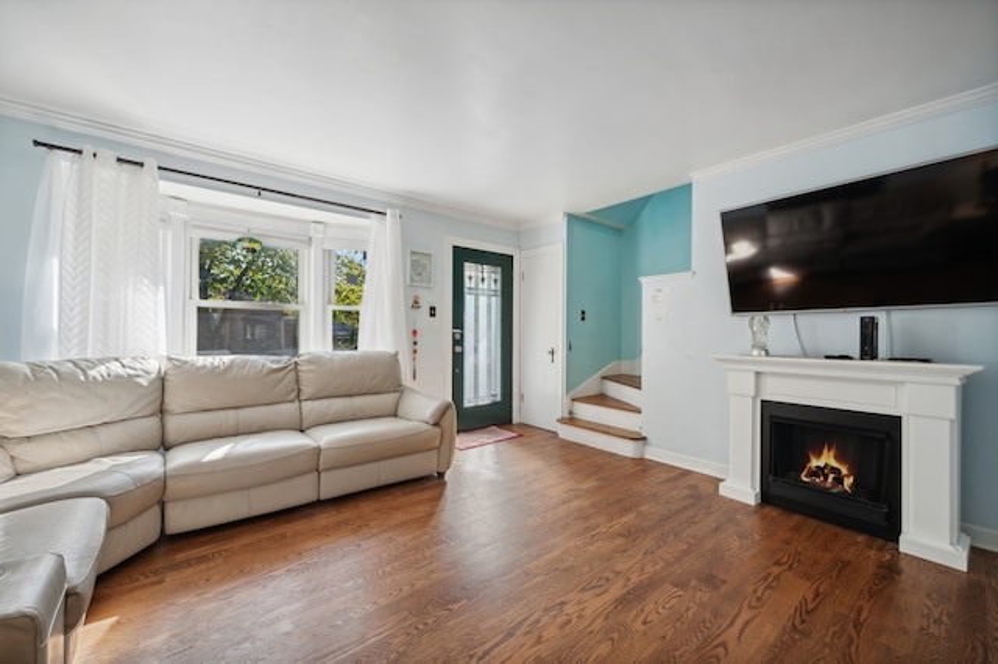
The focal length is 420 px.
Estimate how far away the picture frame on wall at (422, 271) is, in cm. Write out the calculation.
Opposite edges: (420, 251), (420, 286)
True size ≈ 36.1 cm
Apparent size = 286 - 251 = 35 px
Depth = focal length * true size / apparent size = 420 * 36.1 / 35 = 433.2 cm
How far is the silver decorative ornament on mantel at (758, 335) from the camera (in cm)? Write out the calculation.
Opposite edges: (758, 314), (758, 356)
True size ≈ 29.7 cm
Apparent size = 356 - 314 = 42 px
Depth = focal length * true size / apparent size = 420 * 29.7 / 42 = 297.0 cm
